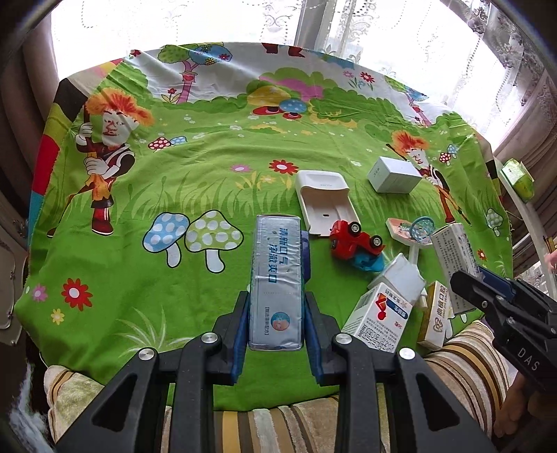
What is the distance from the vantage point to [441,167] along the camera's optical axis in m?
0.370

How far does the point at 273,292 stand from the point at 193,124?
0.341m

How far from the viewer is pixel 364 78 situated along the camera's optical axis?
41.0 cm

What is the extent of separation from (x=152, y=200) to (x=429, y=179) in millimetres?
493

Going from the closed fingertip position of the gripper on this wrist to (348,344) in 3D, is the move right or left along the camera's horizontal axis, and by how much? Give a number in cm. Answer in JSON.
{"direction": "right", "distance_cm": 2.8}

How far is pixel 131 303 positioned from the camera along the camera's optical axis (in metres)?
0.152

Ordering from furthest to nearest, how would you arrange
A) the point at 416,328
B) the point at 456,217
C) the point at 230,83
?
the point at 230,83
the point at 456,217
the point at 416,328

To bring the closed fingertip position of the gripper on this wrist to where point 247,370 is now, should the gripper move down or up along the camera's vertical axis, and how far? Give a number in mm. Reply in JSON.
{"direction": "down", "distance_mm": 69}

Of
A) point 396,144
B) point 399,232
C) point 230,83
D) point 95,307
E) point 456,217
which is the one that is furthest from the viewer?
point 396,144

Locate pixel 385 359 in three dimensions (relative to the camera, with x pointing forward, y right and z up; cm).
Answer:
(6.5, 4.3, -4.5)

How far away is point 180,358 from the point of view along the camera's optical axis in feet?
0.204

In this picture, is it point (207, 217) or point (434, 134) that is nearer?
point (207, 217)

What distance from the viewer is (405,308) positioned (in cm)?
15.4

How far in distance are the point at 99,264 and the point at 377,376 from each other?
9.06 inches

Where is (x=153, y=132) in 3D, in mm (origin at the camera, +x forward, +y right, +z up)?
(280, -200, 179)

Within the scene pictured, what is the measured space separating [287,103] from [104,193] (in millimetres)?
373

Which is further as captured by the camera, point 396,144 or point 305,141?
point 396,144

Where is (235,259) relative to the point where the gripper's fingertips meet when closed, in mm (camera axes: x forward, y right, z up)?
(70, -37, 17)

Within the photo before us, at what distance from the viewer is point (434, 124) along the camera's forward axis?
0.392 metres

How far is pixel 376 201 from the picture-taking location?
27.3 centimetres

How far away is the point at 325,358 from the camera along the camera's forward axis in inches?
2.74

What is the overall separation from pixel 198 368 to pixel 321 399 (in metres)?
0.136

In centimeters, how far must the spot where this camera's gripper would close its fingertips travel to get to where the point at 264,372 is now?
7.5

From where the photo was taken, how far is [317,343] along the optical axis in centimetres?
7.6

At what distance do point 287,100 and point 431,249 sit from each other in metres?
0.384

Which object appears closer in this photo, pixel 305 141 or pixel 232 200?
pixel 232 200

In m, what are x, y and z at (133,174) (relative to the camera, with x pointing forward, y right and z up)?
(0.225, -0.182, 0.085)
